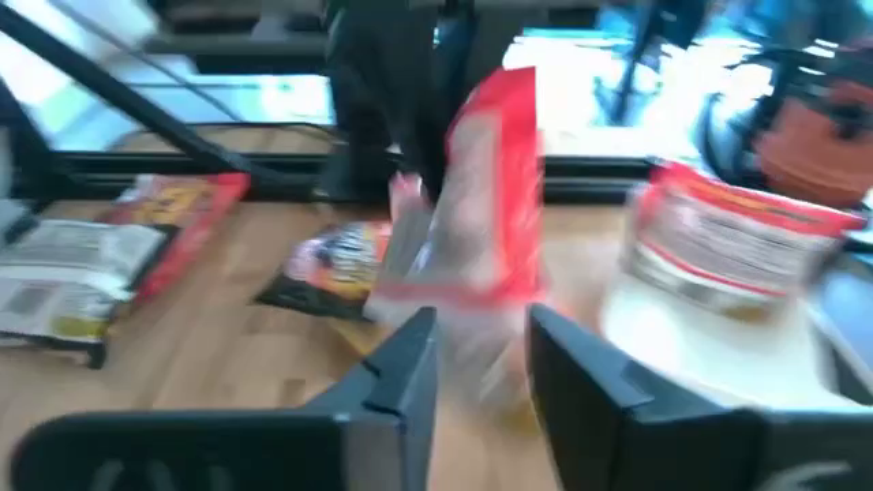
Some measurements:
The separation between the fingertips and the packet seen at (731, 244) measures 12.4 inches.
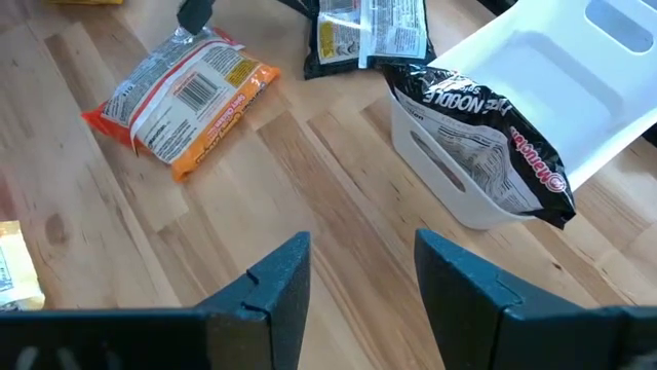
The separation between the fingertips and the yellow Creamy Chicken packet seen at (22, 294) measures 12.0 inches.
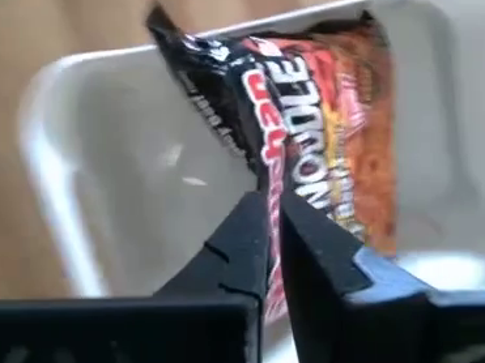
The separation between the fingertips and the packet seen at (290, 92) measures 2.4 inches.
